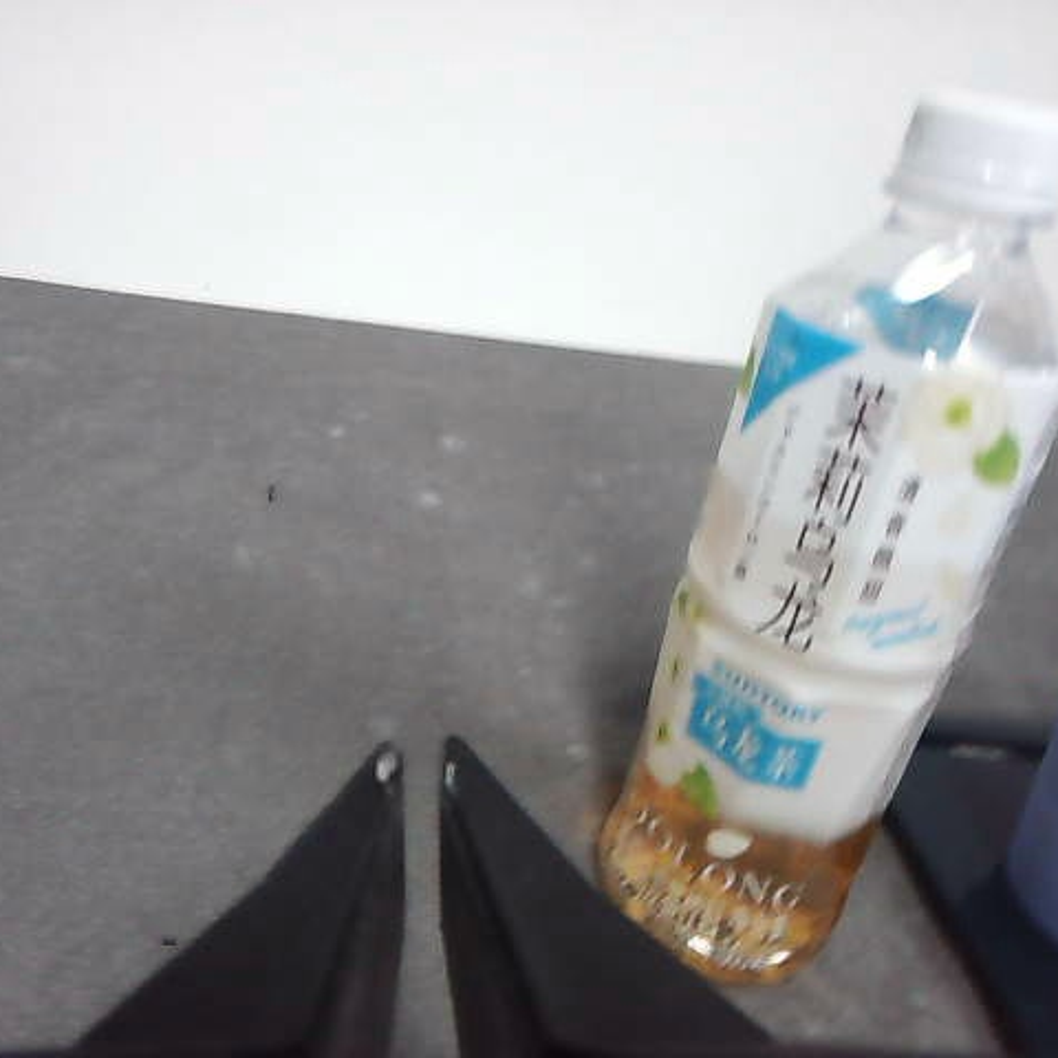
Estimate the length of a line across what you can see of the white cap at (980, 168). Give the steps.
Physical size: about 2.2 cm
Edges: (973, 209), (994, 99)
Size in pixels = sqrt((994 - 973)^2 + (209 - 99)^2) = 112 px
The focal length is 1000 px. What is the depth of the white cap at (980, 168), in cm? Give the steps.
Depth = focal length * physical size / size in pixels = 1000 * 2.2 / 112 = 19.6 cm
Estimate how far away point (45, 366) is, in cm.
57.8
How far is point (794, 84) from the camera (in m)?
0.655
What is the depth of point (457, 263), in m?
0.707
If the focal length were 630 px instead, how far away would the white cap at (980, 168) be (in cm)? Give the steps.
Depth = focal length * physical size / size in pixels = 630 * 2.2 / 112 = 12.4 cm
